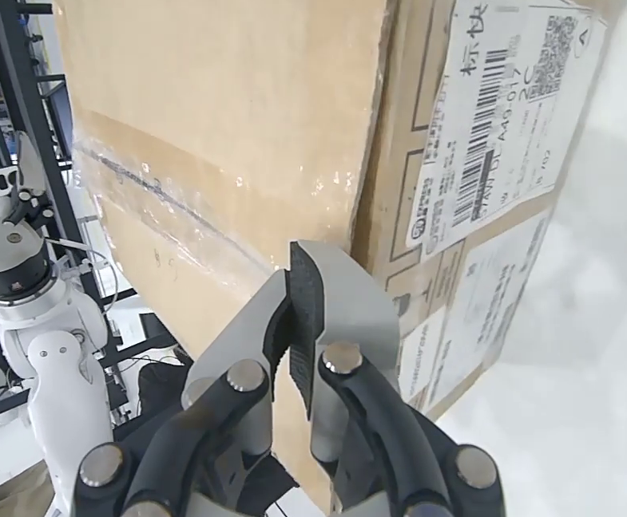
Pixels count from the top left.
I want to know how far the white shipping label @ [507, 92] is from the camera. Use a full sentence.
The camera sees the white shipping label @ [507, 92] at a depth of 12.9 cm.
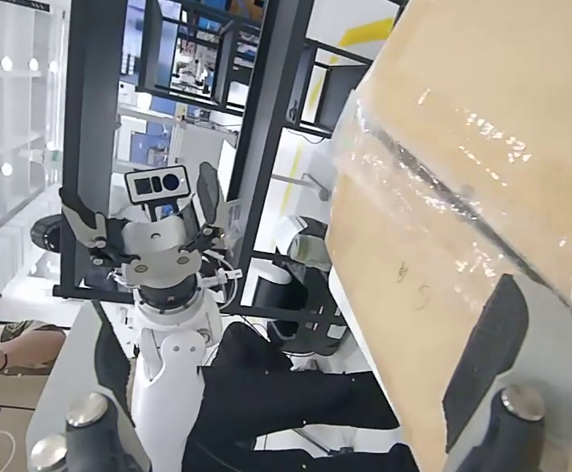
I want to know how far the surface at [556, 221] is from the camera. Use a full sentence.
The camera sees the surface at [556, 221] at a depth of 13.2 cm.
